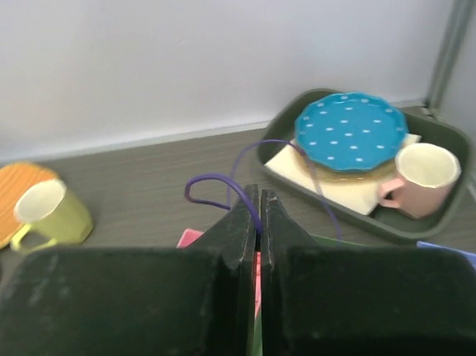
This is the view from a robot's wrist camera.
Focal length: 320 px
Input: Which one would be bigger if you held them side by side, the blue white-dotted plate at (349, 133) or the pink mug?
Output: the blue white-dotted plate
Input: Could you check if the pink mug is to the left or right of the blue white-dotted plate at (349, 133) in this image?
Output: right
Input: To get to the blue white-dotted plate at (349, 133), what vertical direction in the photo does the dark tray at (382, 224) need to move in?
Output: up
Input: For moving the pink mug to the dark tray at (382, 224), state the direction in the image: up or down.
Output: down
